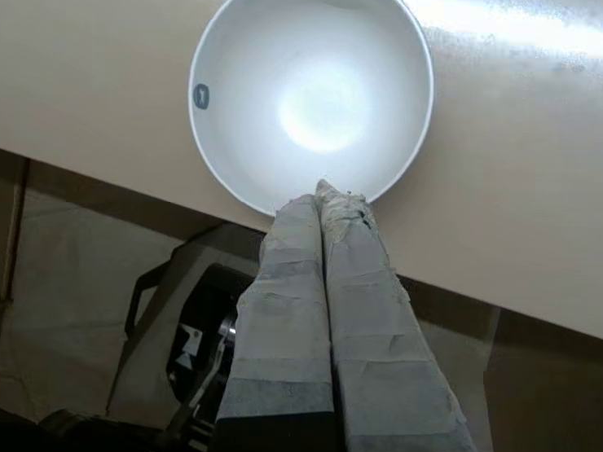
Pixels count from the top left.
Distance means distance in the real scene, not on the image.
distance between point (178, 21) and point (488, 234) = 21 centimetres
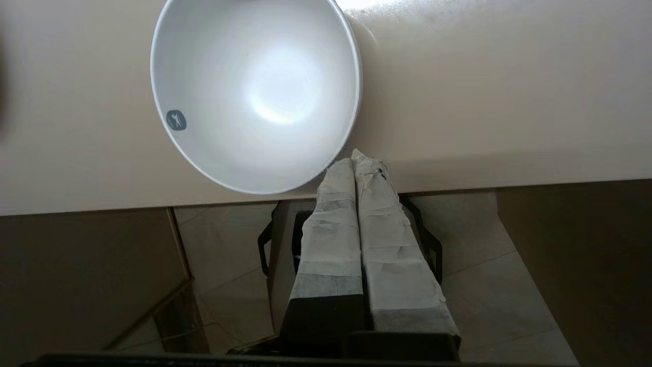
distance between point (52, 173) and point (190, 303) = 139 centimetres
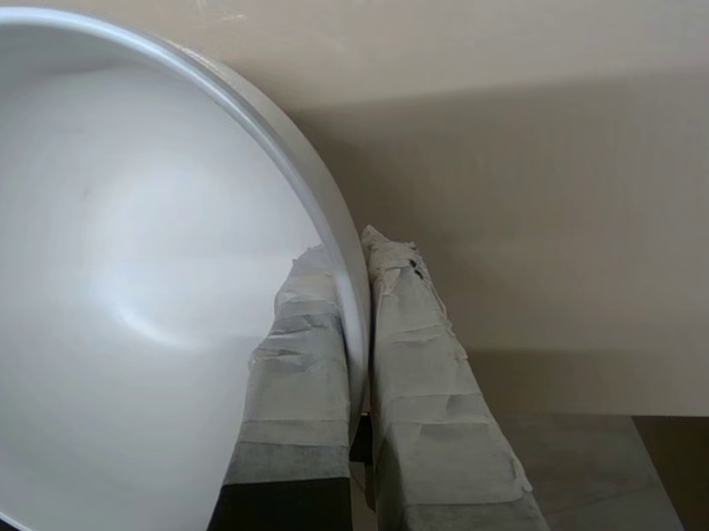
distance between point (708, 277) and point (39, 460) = 18 centimetres
